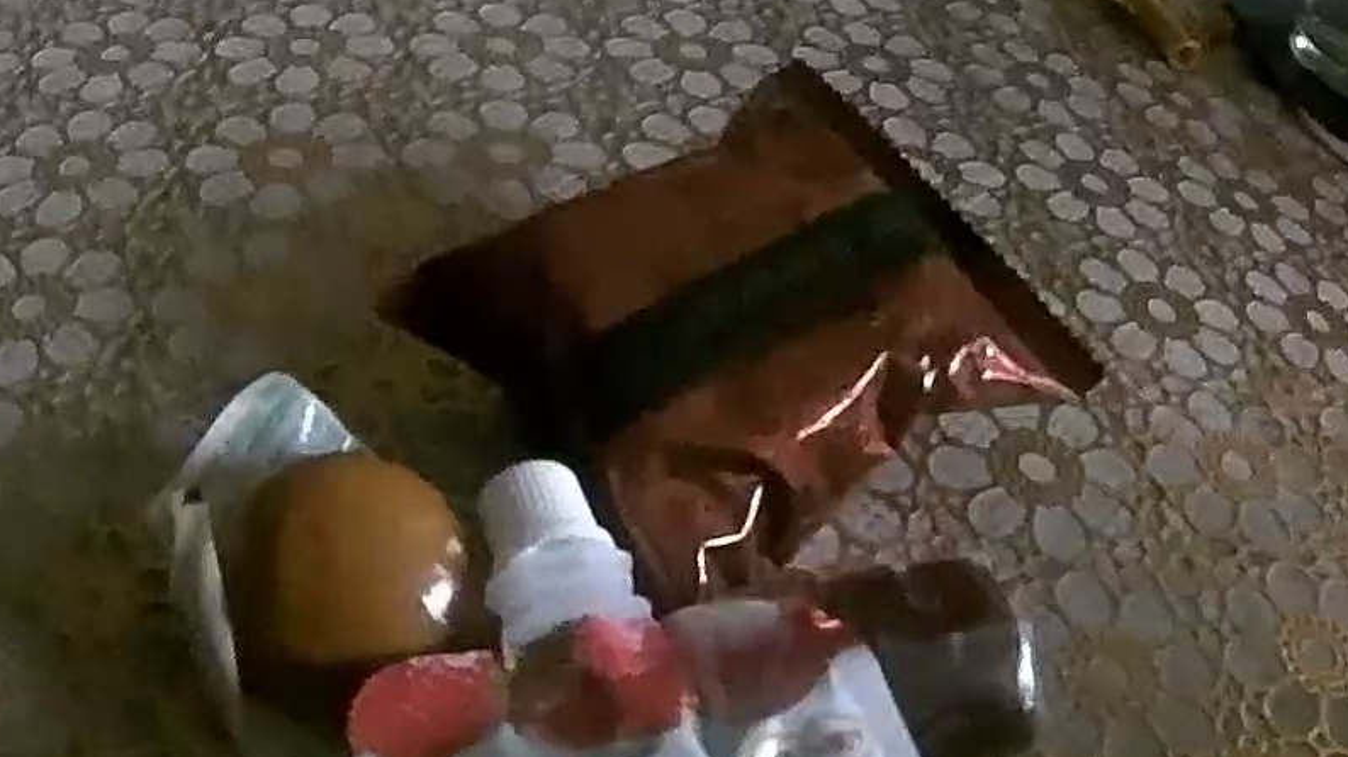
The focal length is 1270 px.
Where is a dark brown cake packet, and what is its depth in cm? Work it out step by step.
Position in the image: (722, 330)
Opposite edges: (643, 172), (838, 501)
Apparent span = √((838 - 643)² + (501 - 172)²) = 382 px
Real span ≈ 6.3 cm
Depth = focal length · real span / apparent span = 1270 · 6.3 / 382 = 20.9 cm
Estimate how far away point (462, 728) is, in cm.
14.8
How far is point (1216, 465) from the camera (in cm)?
24.6
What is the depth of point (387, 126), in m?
0.27
